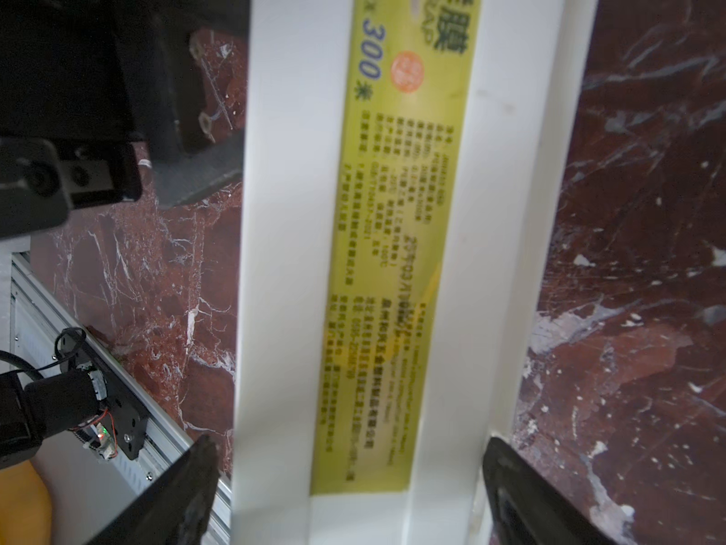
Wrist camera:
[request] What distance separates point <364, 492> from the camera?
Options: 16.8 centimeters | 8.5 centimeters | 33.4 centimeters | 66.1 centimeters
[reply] 8.5 centimeters
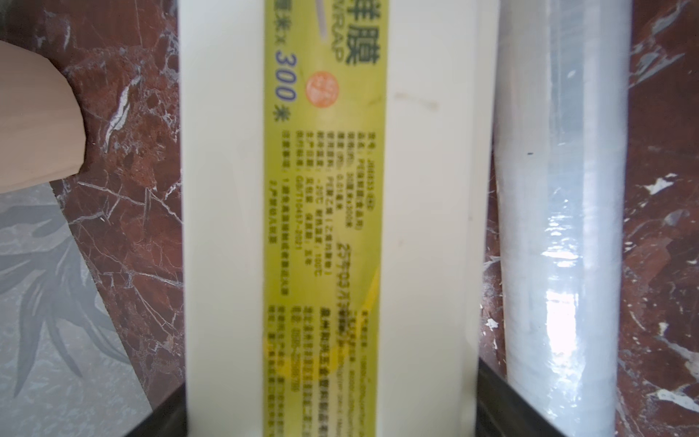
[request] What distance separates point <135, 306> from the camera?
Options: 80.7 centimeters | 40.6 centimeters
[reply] 40.6 centimeters
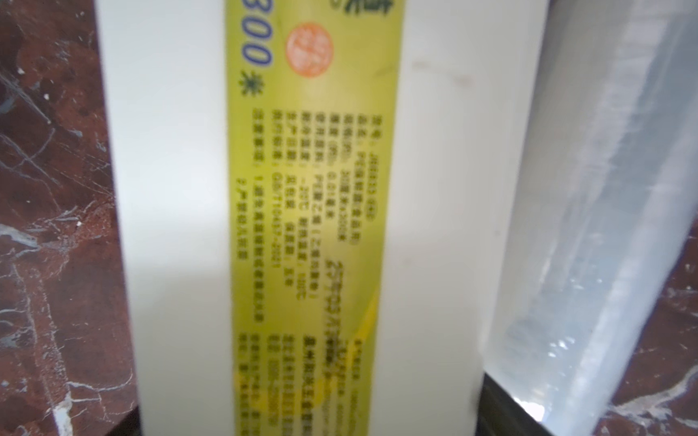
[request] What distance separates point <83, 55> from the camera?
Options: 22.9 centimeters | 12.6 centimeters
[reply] 12.6 centimeters
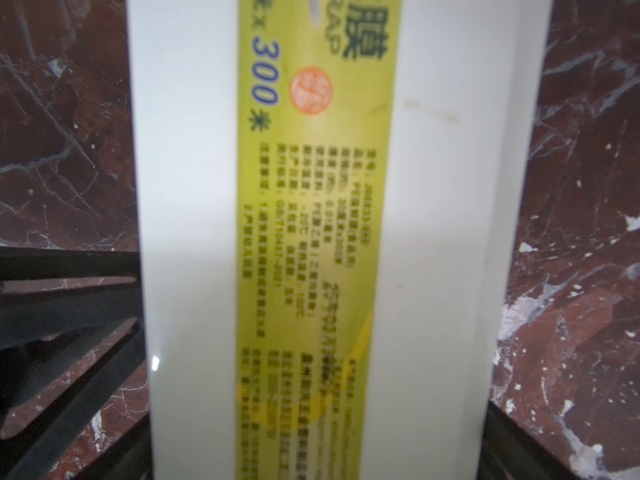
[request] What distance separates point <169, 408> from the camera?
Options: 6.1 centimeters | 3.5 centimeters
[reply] 6.1 centimeters
